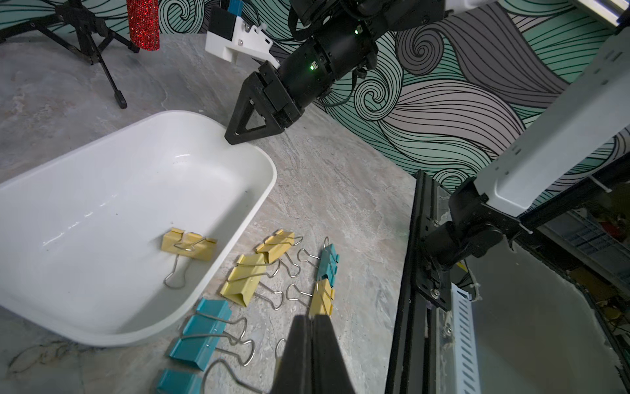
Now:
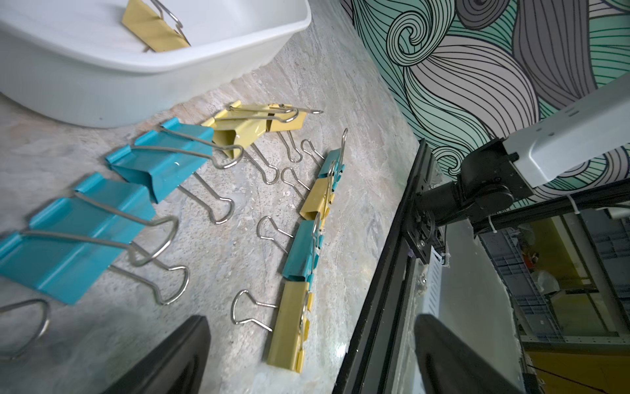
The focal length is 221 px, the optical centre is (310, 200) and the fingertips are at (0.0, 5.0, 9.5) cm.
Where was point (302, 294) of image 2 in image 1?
out of view
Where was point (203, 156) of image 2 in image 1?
[223, 335]
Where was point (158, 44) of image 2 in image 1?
[184, 251]
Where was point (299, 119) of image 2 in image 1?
[290, 241]
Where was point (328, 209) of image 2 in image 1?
[331, 306]
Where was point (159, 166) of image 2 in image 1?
[199, 353]
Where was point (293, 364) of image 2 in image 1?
out of view
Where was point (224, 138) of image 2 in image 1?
[236, 297]
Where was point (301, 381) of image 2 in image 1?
out of view
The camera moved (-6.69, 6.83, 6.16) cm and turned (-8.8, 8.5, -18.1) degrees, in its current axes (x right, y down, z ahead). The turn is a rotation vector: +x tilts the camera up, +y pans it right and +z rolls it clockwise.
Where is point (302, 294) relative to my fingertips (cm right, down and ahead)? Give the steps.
In image 1: out of view, so can't triangulate
Depth by eye ≈ 15.7 cm
Right of the camera ≈ -0.6 cm
Down from the camera ≈ 6.2 cm
Offset = (right, down, depth) − fingertips = (-0.6, 6.2, 15.7) − (0.0, 5.0, 9.5) = (-0.6, 1.2, 6.2) cm
Between the fingers? no
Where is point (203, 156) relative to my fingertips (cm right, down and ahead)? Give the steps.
In image 1: (223, 335)
Lens distortion: small, but non-square pixels can throw off triangulation
Depth by eye ≈ 13.8 cm
Right of the camera = (x − centre x) × depth ÷ focal length = (203 − 310) × 13.8 ÷ 221 = -6.7 cm
Down from the camera = (y − centre y) × depth ÷ focal length = (156 − 200) × 13.8 ÷ 221 = -2.7 cm
Offset = (right, down, depth) − fingertips = (-6.7, -2.7, 13.8) − (0.0, 5.0, 9.5) = (-6.7, -7.7, 4.3) cm
Between the fingers? no
